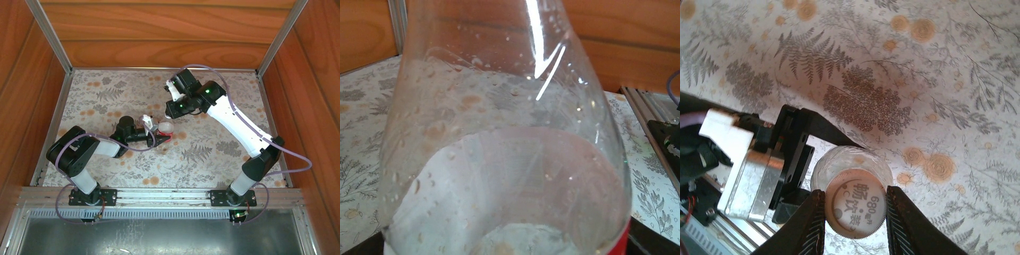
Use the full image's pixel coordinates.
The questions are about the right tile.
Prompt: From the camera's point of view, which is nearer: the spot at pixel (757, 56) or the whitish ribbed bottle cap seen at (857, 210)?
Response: the whitish ribbed bottle cap seen at (857, 210)

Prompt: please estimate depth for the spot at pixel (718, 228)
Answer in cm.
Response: 41.0 centimetres

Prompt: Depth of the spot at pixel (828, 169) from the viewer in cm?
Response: 13.8 centimetres

